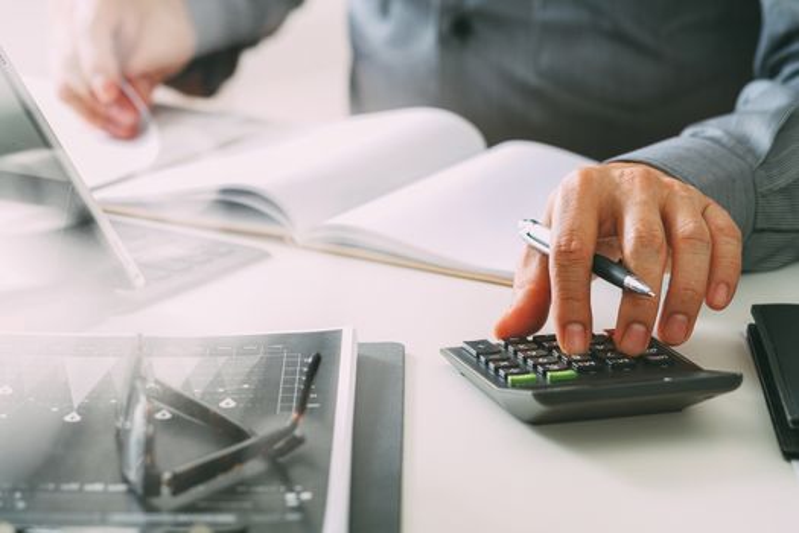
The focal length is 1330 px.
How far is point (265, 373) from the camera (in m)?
0.715
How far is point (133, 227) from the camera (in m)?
0.980
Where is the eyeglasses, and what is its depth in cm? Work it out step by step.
Location: (206, 416)
Endpoints: (117, 443), (299, 431)
Apparent size = √((299 - 117)² + (443 - 431)²) = 182 px
Actual size ≈ 8.6 cm
Depth = focal length × actual size / apparent size = 1330 × 8.6 / 182 = 62.8 cm
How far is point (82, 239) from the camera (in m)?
0.835
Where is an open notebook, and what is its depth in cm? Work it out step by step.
Location: (364, 191)
Endpoints: (90, 177), (583, 163)
Apparent size = √((583 - 90)² + (177 - 163)²) = 493 px
Actual size ≈ 37.1 cm
Depth = focal length × actual size / apparent size = 1330 × 37.1 / 493 = 100.1 cm
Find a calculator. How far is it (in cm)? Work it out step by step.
Location: (585, 379)
Endpoints: (442, 352), (737, 386)
Apparent size = √((737 - 442)² + (386 - 352)²) = 297 px
Actual size ≈ 15.7 cm
Depth = focal length × actual size / apparent size = 1330 × 15.7 / 297 = 70.3 cm
